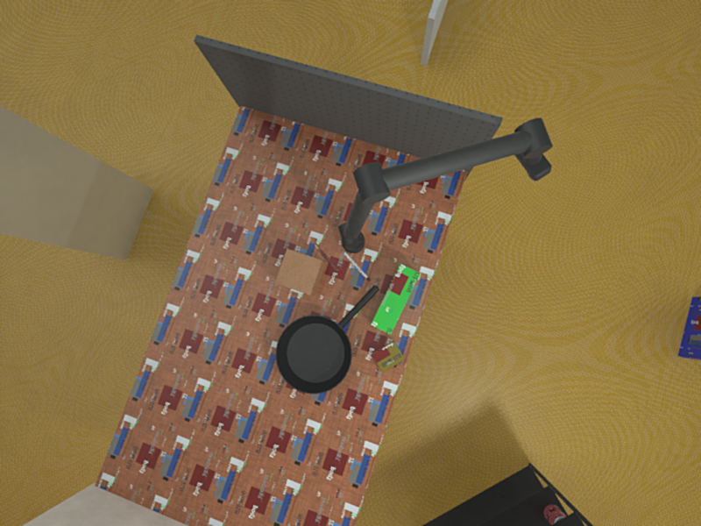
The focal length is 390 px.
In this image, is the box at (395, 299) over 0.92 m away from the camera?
Yes
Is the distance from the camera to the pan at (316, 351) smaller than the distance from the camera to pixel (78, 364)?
Yes
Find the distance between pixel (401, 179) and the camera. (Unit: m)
About 0.76 m
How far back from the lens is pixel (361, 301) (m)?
About 1.20 m
